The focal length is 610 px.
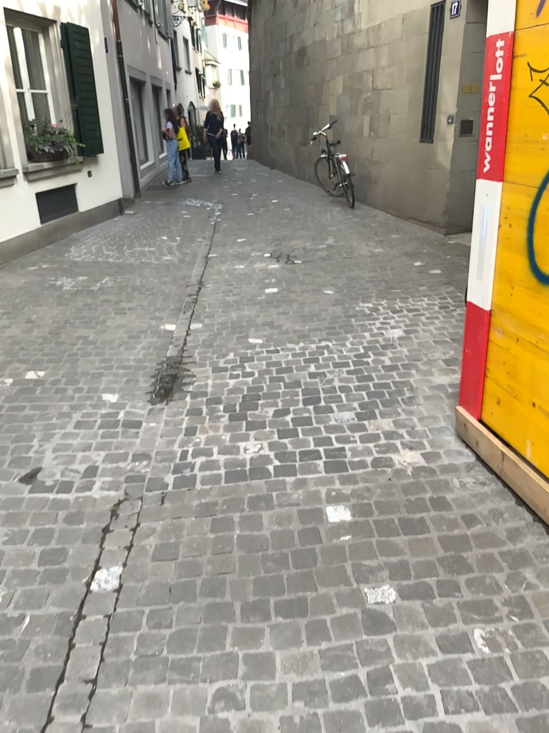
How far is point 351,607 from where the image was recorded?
1.93m

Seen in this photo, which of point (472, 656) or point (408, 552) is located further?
point (408, 552)

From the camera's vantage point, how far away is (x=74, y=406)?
330 cm

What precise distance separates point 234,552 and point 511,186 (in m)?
1.65

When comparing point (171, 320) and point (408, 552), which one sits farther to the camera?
point (171, 320)

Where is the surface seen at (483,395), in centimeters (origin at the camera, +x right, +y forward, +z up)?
(90, 264, -16)

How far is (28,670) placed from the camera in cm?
178

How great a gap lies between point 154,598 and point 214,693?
0.43 m

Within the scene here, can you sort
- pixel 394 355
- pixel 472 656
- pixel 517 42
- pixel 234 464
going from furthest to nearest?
pixel 394 355 > pixel 234 464 > pixel 517 42 > pixel 472 656

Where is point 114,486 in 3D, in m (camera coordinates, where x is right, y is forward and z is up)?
(-0.68, 2.62, -0.55)

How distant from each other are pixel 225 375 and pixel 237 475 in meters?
1.04

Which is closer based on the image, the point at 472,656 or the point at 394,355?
the point at 472,656

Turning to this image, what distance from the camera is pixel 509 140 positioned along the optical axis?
7.15 ft

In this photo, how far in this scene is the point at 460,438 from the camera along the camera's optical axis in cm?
276

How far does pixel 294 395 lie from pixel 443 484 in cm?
105

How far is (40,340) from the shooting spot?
417 cm

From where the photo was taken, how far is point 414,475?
255cm

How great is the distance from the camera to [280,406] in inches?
126

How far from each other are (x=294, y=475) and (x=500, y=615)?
3.31ft

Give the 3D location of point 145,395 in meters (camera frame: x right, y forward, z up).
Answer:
(-0.71, 3.41, -0.20)

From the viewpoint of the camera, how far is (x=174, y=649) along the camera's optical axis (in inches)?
71.9

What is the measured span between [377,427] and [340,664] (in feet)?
4.43

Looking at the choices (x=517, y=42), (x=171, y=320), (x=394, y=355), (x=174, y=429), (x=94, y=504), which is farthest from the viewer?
(x=171, y=320)
